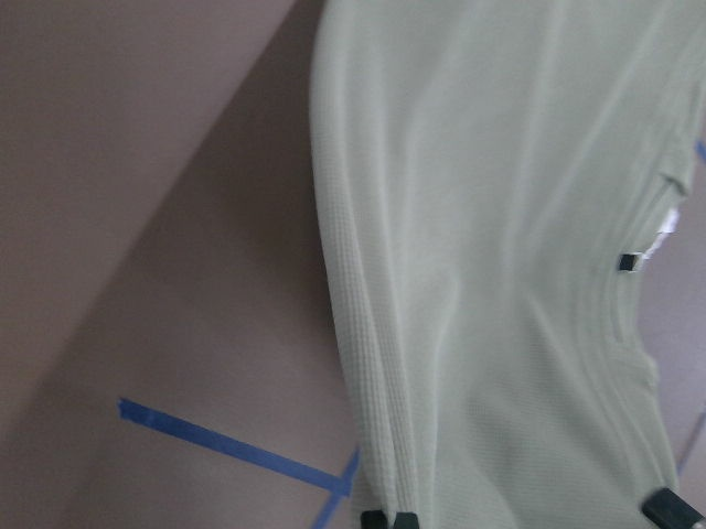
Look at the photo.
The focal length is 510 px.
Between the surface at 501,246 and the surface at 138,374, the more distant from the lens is the surface at 501,246.
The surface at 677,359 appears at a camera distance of 51.8 cm.
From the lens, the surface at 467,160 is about 32.9 cm away.
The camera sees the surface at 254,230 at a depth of 29.1 cm.
